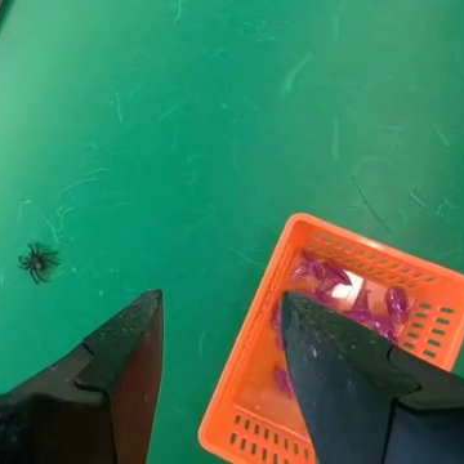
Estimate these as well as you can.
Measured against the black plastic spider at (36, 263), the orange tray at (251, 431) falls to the right in the image.
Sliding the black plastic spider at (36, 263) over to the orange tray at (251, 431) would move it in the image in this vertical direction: down.
